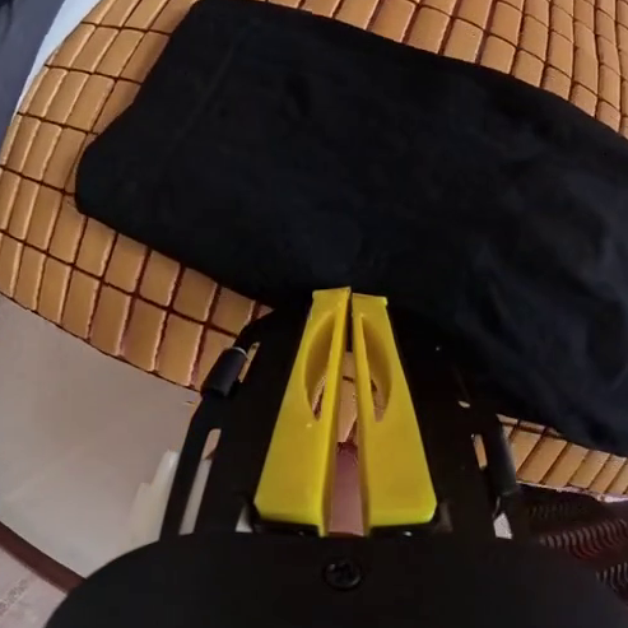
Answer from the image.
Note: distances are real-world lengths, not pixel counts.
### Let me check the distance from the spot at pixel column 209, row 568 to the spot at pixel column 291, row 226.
15.9 cm.

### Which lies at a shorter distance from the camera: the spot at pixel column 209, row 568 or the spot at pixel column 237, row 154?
The spot at pixel column 209, row 568.

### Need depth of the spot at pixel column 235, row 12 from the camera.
18.1 cm.

